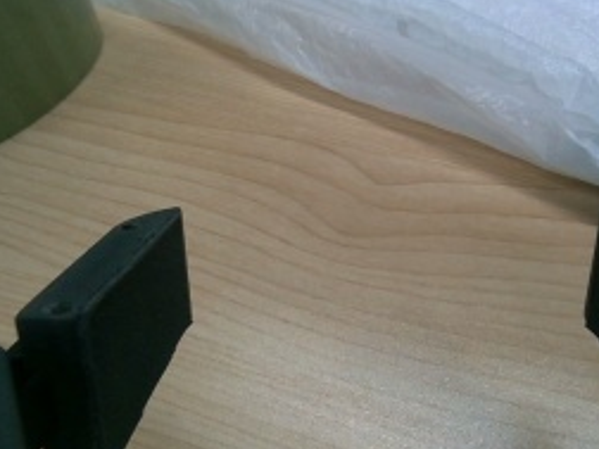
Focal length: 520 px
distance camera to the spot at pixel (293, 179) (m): 0.188
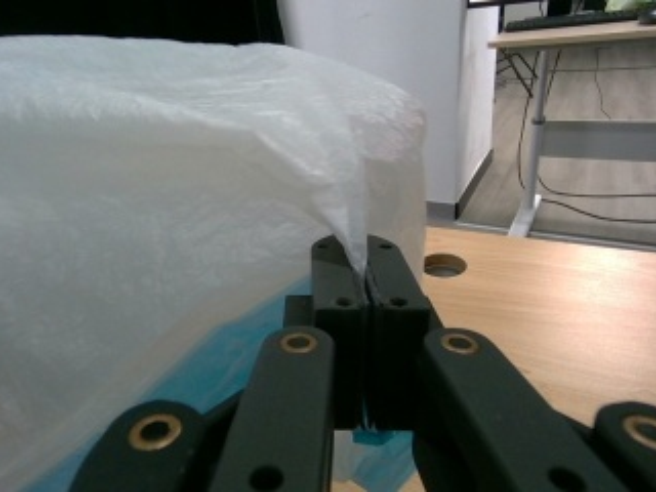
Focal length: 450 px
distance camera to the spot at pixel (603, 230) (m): 1.704
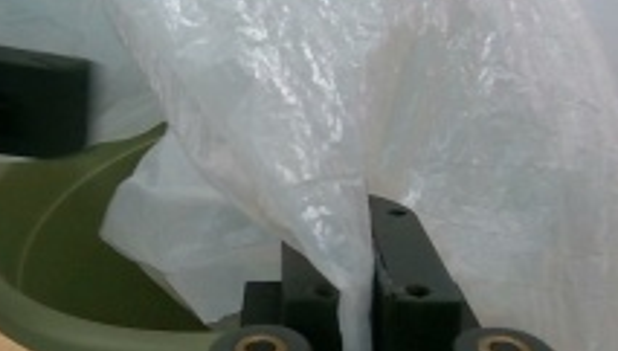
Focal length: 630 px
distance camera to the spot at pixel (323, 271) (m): 0.086
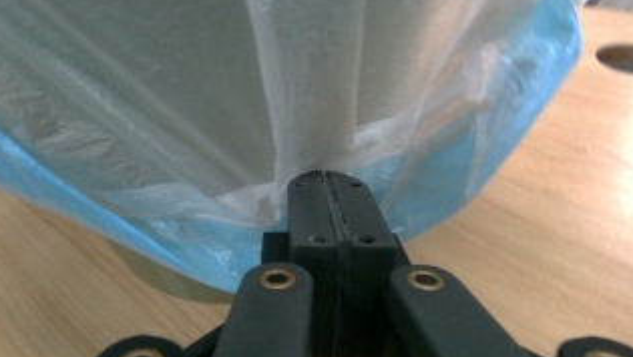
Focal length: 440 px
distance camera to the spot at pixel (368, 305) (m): 0.081
